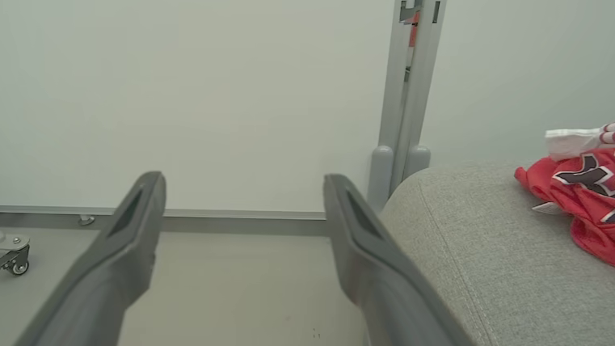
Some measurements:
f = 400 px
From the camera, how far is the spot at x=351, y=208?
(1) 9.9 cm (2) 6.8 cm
1
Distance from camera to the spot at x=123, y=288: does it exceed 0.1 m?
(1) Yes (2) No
2
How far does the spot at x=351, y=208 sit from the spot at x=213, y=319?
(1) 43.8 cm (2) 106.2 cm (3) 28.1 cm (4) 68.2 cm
4
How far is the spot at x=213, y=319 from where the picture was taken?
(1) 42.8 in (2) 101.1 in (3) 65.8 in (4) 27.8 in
4
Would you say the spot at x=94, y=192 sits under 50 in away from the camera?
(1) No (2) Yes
2
